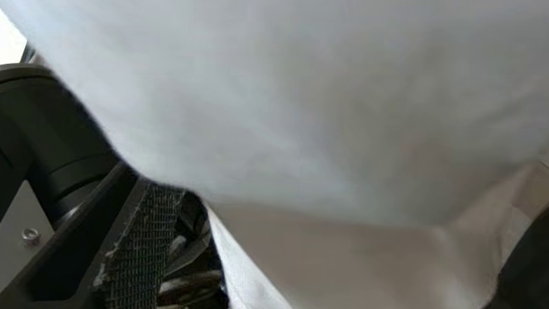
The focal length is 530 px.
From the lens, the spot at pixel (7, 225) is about 13.7 in away.
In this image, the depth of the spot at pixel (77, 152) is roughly 17.3 in.
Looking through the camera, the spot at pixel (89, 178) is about 16.6 in away.
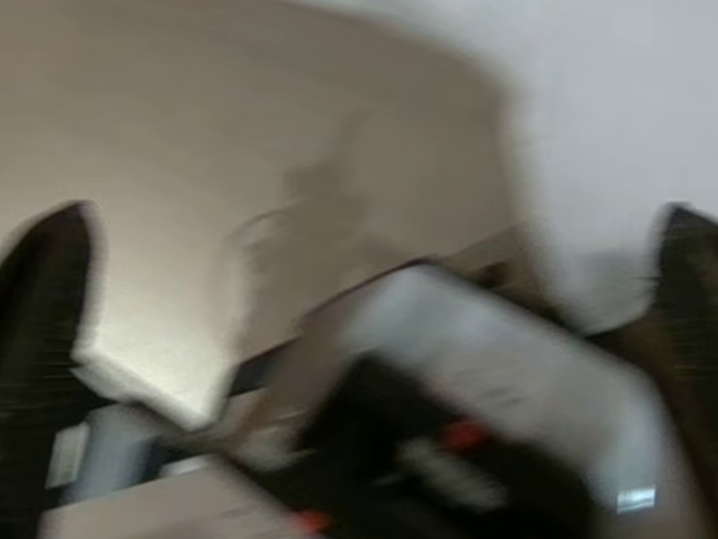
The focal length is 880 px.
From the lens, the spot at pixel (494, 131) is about 41.9 in away.
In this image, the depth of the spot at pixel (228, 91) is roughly 51.9 in.
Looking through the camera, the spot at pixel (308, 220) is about 48.8 in away.
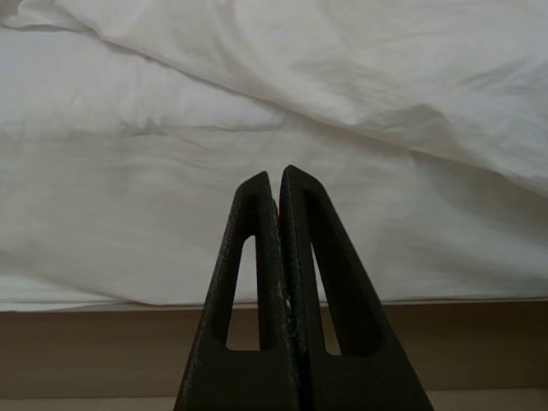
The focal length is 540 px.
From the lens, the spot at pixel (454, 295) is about 23.6 in away.
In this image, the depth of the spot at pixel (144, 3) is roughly 20.0 in.
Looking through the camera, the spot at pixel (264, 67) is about 18.9 in away.
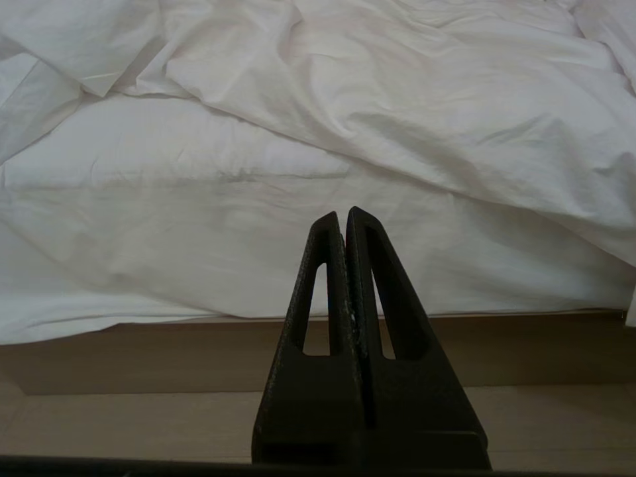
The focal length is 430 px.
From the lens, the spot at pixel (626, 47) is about 20.0 in away.
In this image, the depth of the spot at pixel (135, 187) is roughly 19.8 in.
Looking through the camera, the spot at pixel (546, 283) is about 22.2 in away.
